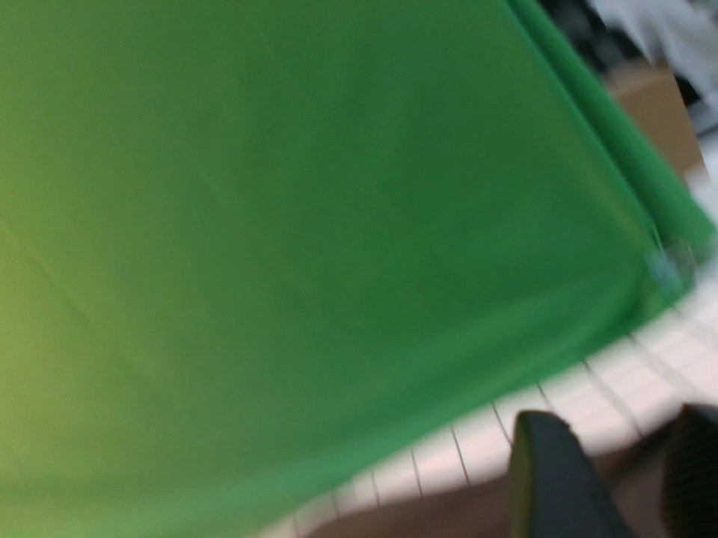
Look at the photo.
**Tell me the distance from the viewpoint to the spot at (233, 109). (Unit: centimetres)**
The range from the camera to the spot at (233, 109) is 56.4 centimeters.

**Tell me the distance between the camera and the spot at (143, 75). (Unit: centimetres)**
The estimated depth of the spot at (143, 75) from the camera is 55.7 centimeters.

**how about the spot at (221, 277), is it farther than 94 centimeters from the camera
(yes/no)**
No

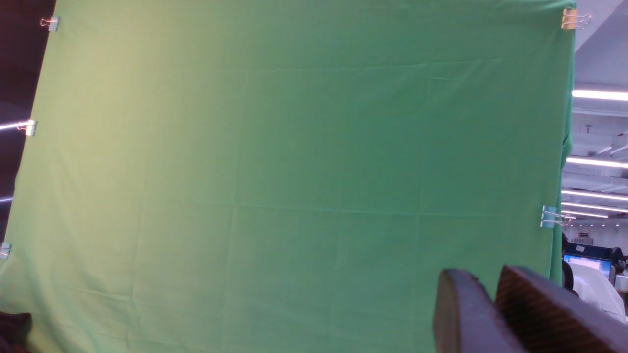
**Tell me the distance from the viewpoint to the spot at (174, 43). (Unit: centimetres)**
The range from the camera to the spot at (174, 43) is 82.0 centimeters.

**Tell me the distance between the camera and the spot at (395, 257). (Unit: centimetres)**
The estimated depth of the spot at (395, 257) from the camera is 67.0 centimeters.

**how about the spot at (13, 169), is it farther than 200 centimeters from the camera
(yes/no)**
No

